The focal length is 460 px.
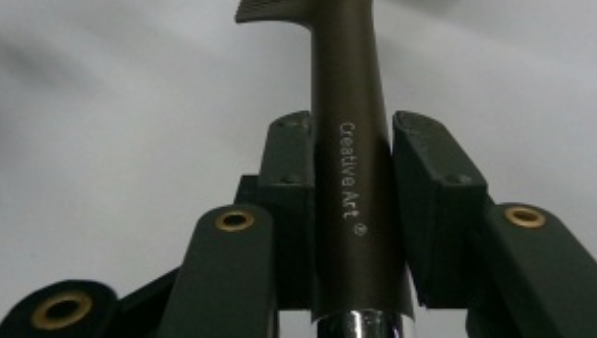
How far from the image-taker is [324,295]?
3.14 inches

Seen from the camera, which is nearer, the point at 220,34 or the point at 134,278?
the point at 134,278

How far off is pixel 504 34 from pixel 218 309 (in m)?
0.225

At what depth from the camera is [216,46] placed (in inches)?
10.69

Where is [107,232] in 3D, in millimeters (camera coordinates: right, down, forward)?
(-91, 31, 223)

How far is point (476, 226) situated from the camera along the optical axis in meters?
0.076

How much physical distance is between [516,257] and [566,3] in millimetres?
223

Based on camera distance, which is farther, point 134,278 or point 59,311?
point 134,278

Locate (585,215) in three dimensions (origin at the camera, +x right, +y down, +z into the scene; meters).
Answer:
(0.114, 0.019, 0.174)

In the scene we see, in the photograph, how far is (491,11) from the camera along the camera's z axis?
23.8 centimetres

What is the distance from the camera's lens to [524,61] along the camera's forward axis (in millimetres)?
217

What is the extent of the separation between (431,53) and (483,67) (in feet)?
0.091

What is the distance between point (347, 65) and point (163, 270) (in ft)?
0.463

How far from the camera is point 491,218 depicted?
0.071 m

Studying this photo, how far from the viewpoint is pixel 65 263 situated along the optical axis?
22.0 centimetres

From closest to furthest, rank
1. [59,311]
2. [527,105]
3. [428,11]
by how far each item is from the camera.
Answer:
[59,311] → [527,105] → [428,11]

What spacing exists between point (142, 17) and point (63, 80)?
6.4 cm

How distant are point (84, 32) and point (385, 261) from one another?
297 mm

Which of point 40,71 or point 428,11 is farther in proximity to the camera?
point 40,71

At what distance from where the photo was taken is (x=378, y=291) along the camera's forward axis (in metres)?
0.078

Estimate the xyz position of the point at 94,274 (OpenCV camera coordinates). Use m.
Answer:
(-0.093, 0.048, 0.213)

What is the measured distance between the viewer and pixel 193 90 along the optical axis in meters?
0.257

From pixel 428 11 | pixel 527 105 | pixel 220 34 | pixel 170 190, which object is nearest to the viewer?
pixel 527 105
